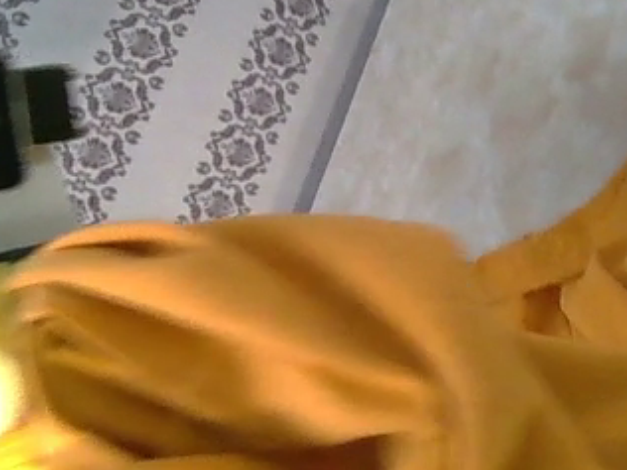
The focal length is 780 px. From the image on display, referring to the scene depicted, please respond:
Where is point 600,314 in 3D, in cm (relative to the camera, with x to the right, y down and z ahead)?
(13.9, 3.9, 36.6)

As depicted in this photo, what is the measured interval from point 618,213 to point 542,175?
8.3cm

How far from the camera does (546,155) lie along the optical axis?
481 millimetres

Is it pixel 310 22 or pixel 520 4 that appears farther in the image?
pixel 310 22

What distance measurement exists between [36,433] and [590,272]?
0.29m

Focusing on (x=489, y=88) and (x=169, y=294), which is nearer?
(x=169, y=294)

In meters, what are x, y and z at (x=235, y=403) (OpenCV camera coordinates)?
(-0.015, 0.033, 0.157)

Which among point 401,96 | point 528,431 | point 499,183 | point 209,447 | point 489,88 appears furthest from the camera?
point 401,96

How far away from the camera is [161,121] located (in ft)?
2.65

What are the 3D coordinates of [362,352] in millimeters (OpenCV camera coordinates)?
(9, 22, 146)

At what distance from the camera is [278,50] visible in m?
0.85

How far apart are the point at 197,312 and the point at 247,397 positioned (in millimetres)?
20

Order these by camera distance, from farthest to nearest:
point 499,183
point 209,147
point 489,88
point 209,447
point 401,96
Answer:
1. point 209,147
2. point 401,96
3. point 489,88
4. point 499,183
5. point 209,447

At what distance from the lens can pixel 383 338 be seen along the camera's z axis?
0.487ft

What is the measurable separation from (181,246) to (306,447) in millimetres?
47

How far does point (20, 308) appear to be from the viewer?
0.17 metres

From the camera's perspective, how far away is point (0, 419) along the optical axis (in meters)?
0.16

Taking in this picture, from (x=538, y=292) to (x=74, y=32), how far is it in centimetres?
54.9

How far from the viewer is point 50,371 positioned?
161 mm

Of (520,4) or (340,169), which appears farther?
(340,169)

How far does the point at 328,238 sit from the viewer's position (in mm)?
156

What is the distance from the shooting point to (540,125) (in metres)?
0.50
